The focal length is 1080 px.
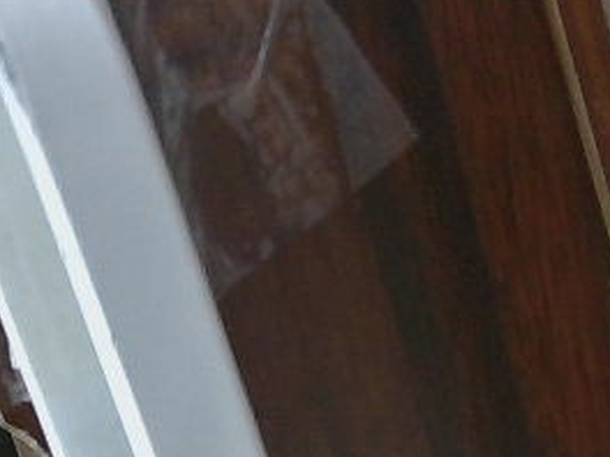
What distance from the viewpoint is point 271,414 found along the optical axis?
0.276 metres

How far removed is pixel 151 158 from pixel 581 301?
0.185 meters

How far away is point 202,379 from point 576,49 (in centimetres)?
18.8

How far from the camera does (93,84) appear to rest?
0.134 metres

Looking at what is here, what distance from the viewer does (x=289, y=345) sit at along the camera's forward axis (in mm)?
276

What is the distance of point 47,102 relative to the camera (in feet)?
0.433

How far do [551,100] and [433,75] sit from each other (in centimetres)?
3.3

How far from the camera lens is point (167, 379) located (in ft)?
0.447

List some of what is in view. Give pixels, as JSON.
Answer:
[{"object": "white bar handle", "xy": [109, 384]}]

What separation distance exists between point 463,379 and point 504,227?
41 mm

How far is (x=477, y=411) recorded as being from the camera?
0.287 m

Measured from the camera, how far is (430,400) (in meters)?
0.284

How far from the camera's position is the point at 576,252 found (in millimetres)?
295

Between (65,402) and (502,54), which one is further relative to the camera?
(502,54)

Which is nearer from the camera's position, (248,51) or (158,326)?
(158,326)

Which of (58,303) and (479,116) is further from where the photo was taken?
(479,116)

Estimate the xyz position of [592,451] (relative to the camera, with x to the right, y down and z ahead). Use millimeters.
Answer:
(77, 60, 295)

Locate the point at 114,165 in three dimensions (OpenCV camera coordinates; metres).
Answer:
(-0.024, -0.008, 0.135)
